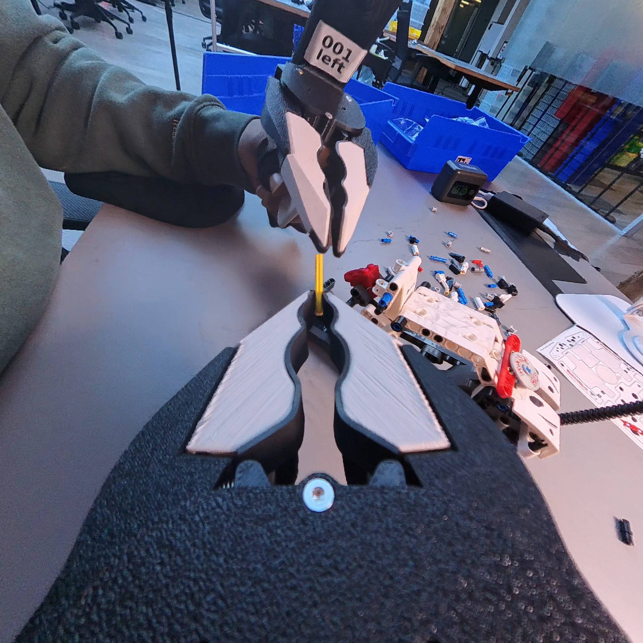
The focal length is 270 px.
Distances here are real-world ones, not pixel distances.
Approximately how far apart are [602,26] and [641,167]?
1790 millimetres

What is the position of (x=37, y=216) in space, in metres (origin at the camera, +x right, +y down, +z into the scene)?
(-0.220, -0.082, 0.209)

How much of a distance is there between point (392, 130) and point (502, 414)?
0.64 metres

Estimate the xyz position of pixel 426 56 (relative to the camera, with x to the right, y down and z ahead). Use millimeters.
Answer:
(1059, -2681, 2729)

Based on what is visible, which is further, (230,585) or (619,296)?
(619,296)

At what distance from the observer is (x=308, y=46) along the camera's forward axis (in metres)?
0.20

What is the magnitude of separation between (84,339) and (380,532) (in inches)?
9.19

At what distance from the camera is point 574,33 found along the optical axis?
11.766ft

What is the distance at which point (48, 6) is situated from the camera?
292.9 centimetres

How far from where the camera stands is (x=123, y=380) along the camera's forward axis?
7.17 inches

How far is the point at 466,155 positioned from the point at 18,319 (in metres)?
0.75

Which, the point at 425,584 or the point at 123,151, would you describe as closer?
the point at 425,584

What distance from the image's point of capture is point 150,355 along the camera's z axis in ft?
0.65

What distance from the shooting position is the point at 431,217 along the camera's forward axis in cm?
46.1

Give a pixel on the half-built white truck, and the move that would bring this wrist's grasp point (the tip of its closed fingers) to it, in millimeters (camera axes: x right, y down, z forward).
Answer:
(448, 327), offset (78, 18, 13)

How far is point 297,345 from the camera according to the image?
100mm

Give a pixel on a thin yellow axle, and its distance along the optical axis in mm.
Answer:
[318, 283], 150 mm

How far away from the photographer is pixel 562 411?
259 millimetres

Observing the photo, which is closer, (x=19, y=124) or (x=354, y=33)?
(x=354, y=33)
